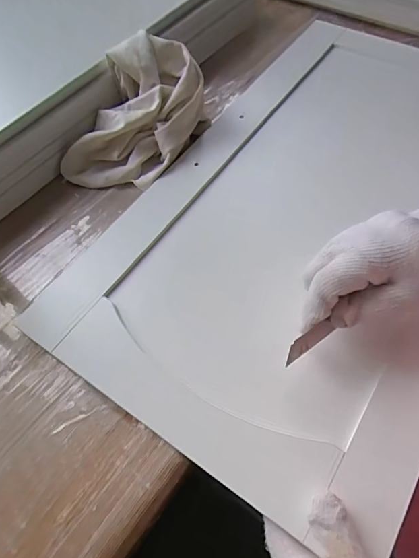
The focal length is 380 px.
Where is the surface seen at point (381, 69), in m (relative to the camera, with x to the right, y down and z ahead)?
(0.237, -0.288, 0.523)

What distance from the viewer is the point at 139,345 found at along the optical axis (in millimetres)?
327

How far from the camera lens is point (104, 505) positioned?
0.272 m

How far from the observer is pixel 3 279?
384mm

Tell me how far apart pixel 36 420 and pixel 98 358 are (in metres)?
0.067

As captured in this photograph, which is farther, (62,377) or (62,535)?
(62,377)

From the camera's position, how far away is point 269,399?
306 millimetres

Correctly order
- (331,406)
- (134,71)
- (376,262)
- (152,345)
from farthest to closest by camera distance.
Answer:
(134,71)
(152,345)
(331,406)
(376,262)

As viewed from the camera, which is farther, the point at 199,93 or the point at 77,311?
the point at 199,93

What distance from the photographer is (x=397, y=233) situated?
0.855 feet

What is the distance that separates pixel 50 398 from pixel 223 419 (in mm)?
145

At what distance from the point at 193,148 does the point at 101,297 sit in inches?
8.11

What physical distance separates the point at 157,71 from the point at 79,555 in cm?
45.1

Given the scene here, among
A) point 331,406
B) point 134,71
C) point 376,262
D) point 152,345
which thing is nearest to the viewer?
point 376,262

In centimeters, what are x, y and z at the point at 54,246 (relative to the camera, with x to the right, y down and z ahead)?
(-16.1, -3.4, 39.8)

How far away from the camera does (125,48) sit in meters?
0.413

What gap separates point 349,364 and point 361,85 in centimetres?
41.4

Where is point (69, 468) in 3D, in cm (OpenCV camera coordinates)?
(-10.7, 14.4, 28.8)

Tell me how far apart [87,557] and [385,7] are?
0.725 metres

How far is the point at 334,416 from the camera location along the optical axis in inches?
11.53

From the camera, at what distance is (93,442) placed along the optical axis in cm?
29.7

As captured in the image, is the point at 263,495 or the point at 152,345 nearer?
the point at 263,495

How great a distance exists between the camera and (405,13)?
53.5 cm
